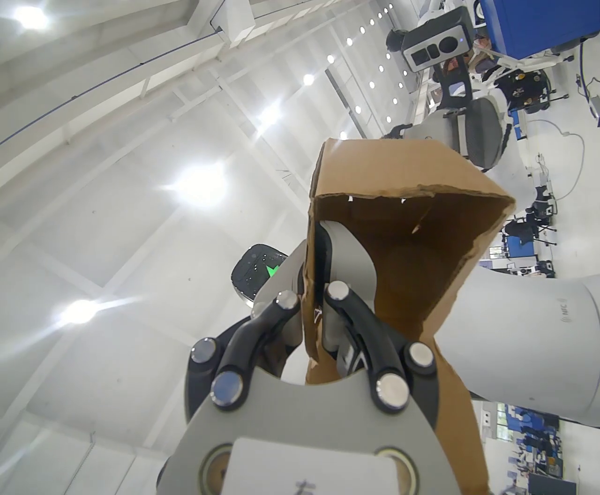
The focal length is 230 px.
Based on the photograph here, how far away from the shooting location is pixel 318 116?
5361 millimetres

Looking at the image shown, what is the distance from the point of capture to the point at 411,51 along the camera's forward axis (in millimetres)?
240

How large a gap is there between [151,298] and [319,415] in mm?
4672

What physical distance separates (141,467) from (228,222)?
4.46 metres

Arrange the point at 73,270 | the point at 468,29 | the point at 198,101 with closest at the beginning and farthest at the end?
1. the point at 468,29
2. the point at 73,270
3. the point at 198,101

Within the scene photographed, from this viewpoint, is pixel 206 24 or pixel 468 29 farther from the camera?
pixel 206 24

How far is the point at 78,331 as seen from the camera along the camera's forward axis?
3.22 meters

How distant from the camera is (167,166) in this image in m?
3.82

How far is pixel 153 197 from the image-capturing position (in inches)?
146.47

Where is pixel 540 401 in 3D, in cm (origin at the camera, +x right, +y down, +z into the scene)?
(32.9, 23.1, 29.4)

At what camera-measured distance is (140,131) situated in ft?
11.76

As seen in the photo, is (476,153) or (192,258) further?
(192,258)

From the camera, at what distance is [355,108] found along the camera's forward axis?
19.400ft

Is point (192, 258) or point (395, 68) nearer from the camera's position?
point (192, 258)

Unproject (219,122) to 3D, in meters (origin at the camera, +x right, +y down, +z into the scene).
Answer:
(-1.712, -2.268, 4.248)

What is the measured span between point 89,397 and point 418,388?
5166 mm

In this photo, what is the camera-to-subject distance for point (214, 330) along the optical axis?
4139 millimetres

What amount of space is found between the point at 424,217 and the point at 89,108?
14.872 feet

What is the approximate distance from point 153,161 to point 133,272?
1.92 m

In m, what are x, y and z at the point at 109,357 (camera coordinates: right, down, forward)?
(-3.362, 2.001, 3.512)

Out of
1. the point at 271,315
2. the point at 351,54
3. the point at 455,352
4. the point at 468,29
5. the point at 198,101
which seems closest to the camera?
the point at 271,315

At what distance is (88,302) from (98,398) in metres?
1.53

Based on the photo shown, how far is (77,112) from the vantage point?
2767mm
